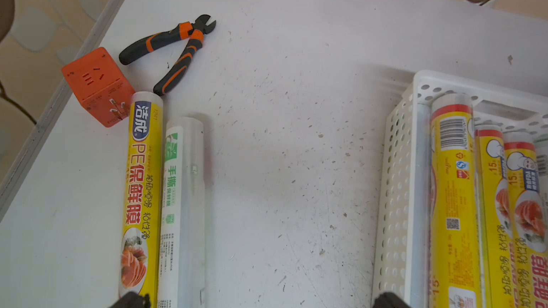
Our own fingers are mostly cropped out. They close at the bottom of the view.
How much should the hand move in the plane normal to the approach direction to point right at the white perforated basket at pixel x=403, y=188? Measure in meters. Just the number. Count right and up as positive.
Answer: [0.16, -0.05]
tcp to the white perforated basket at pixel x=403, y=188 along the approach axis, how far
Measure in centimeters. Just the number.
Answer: 16
